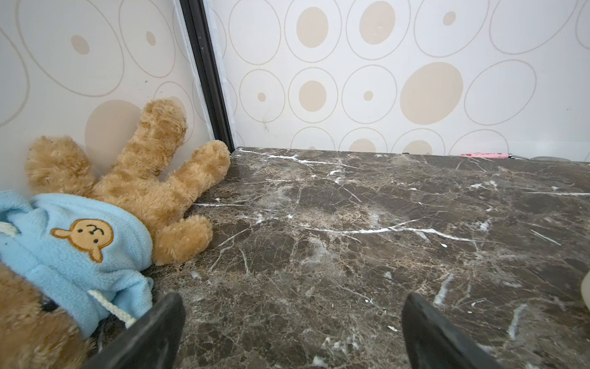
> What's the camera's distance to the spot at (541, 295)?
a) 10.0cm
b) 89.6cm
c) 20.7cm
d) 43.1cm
c) 20.7cm
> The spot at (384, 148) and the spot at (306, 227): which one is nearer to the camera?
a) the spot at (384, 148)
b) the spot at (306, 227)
b) the spot at (306, 227)
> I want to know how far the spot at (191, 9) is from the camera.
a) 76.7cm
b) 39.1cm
b) 39.1cm
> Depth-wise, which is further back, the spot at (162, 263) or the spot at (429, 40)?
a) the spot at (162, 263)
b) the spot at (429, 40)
b) the spot at (429, 40)
